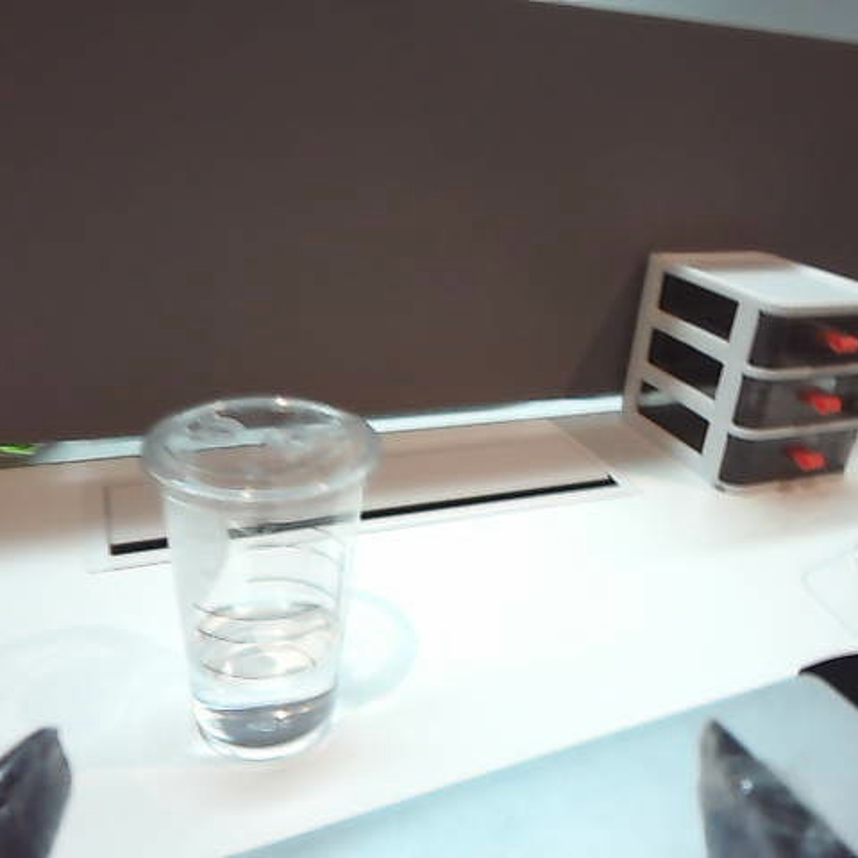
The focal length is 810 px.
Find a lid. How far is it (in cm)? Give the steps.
Pixel: (261, 444)
Edge pixels: (143, 448), (378, 448)
Apparent span = 378 - 143 = 235 px
Real span ≈ 9.2 cm
Depth = focal length × real span / apparent span = 810 × 9.2 / 235 = 31.7 cm
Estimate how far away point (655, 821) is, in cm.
32.5
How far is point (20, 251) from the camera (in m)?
0.52
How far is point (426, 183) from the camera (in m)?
0.60
